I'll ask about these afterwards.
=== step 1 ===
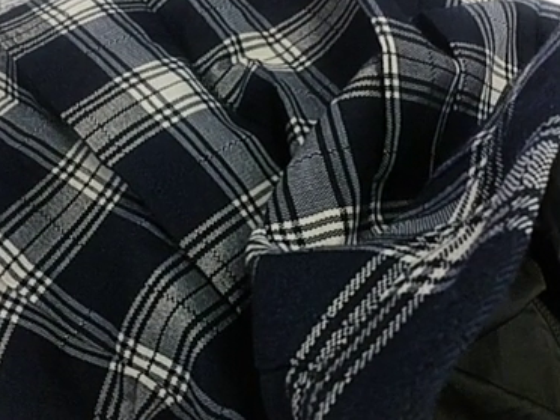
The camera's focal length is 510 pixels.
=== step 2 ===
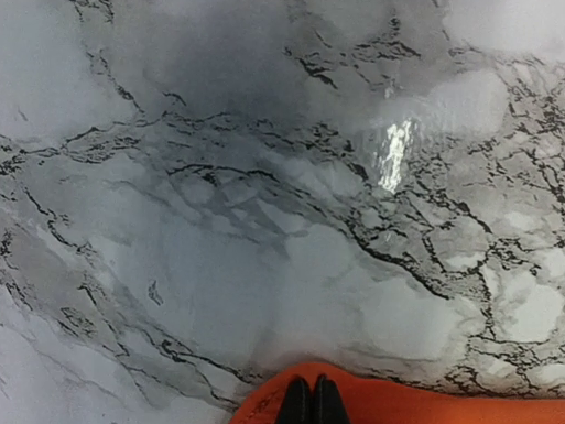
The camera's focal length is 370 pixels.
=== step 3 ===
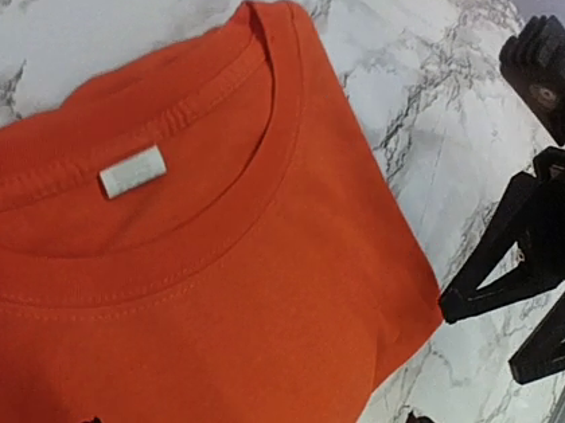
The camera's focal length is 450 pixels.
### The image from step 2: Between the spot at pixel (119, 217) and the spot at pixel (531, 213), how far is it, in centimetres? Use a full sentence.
From the spot at pixel (531, 213) to the spot at pixel (119, 217) it is 12.3 cm.

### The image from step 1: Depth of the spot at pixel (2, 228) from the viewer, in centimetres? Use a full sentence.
Measured from the camera, the spot at pixel (2, 228) is 20.8 cm away.

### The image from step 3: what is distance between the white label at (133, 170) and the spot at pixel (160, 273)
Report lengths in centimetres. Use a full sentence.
The direct distance between the white label at (133, 170) and the spot at pixel (160, 273) works out to 4.1 cm.

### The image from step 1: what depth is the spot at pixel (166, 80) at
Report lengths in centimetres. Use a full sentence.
The camera is separated from the spot at pixel (166, 80) by 22.9 cm.

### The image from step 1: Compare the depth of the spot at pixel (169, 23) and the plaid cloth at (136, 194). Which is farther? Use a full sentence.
Ranking the spot at pixel (169, 23) and the plaid cloth at (136, 194) by depth, the farther comes out as the spot at pixel (169, 23).

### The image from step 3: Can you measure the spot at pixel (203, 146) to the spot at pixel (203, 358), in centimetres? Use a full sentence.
In the real scene, the spot at pixel (203, 146) and the spot at pixel (203, 358) are separated by 8.7 cm, point to point.

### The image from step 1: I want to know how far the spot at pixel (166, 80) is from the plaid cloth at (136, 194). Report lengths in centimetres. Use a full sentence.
The segment joining the spot at pixel (166, 80) and the plaid cloth at (136, 194) has a length of 5.8 cm.

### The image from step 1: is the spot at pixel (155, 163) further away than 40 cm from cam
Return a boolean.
false

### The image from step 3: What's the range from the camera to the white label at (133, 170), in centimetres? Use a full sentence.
Seen from the camera, the white label at (133, 170) lies at a depth of 17.0 cm.

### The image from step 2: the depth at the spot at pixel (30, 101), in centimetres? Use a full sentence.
The range from the camera to the spot at pixel (30, 101) is 10.2 cm.

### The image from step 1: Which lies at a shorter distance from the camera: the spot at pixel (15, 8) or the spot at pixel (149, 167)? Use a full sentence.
Between the spot at pixel (149, 167) and the spot at pixel (15, 8), the nearer to the camera turns out to be the spot at pixel (149, 167).

